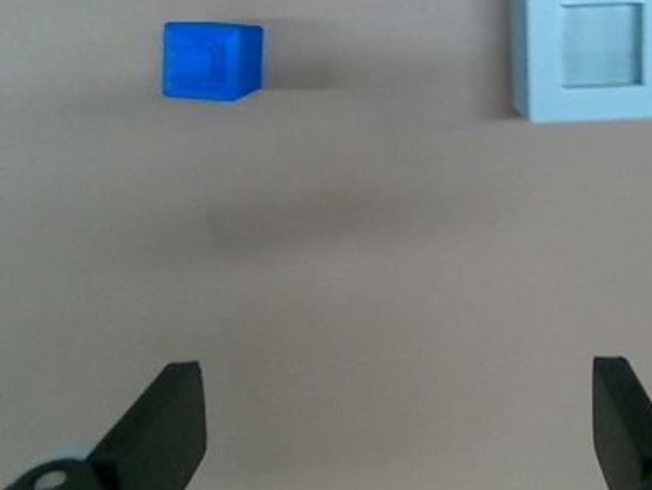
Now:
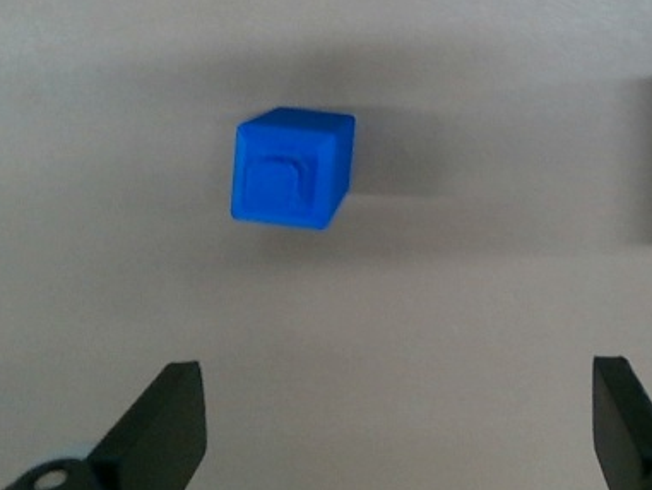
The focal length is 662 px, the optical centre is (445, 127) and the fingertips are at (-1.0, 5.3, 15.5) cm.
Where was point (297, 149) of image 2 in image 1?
[210, 39]
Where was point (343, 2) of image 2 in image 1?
out of view
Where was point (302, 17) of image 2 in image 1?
out of view
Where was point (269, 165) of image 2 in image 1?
[188, 49]
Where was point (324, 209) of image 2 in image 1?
[234, 85]
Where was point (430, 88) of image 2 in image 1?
[321, 2]
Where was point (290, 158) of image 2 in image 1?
[204, 45]
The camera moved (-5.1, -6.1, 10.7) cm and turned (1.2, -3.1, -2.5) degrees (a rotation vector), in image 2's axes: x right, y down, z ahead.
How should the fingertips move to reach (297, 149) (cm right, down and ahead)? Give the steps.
Same point in image 1: (210, 39)
Lens distortion: small
With the camera's turn undone = (210, 39) rotated by (-1.2, 3.1, 2.5) degrees = (254, 45)
Parallax in y = 45 - 149 = -104 px
Pixels from centre = 45 - 127 = -82 px
Depth = (focal length * move down - pixels from centre * move ahead) / parallax = (662 * (-6.1) - (-82) * 10.7) / (-104) = (-4038.2 - (-877.4)) / (-104) = -3160.8 / (-104) = 30.4 cm
Right of the camera = (x - centre x) * depth / focal length = (297 - 445) * 30.4 / 662 = -6.8 cm
Down from the camera = (y - centre y) * depth / focal length = (149 - 127) * 30.4 / 662 = 1.0 cm
Offset = (right, down, depth) - fingertips = (-6.8, 1.0, 30.4) - (-1.0, 5.3, 15.5) = (-5.8, -4.3, 14.9) cm
Would the fingertips close on that exact spot? no
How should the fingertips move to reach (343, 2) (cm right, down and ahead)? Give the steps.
Same point in image 1: out of view, so can't triangulate
Depth by eye ≈ 36.2 cm
Right of the camera = (x - centre x) * depth / focal length = (343 - 445) * 36.2 / 662 = -5.6 cm
Down from the camera = (y - centre y) * depth / focal length = (2 - 127) * 36.2 / 662 = -6.8 cm
Offset = (right, down, depth) - fingertips = (-5.6, -6.8, 36.2) - (-1.0, 5.3, 15.5) = (-4.6, -12.1, 20.7) cm
Would the fingertips close on that exact spot? no
